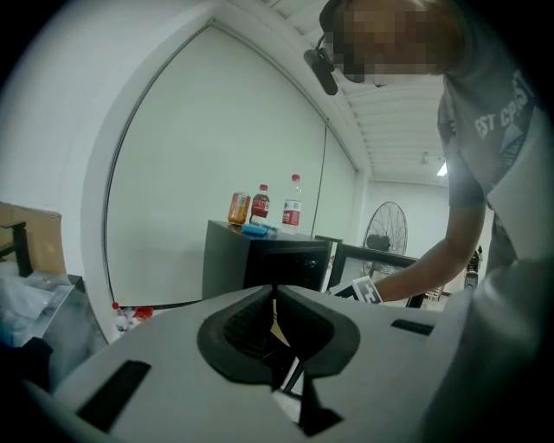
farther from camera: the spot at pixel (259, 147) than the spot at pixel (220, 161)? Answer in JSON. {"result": true}
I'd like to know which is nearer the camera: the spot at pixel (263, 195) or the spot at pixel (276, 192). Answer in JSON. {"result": "spot at pixel (263, 195)"}
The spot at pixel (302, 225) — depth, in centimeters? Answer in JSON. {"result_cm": 141.5}
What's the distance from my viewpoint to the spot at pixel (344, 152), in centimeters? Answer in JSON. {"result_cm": 221.8}
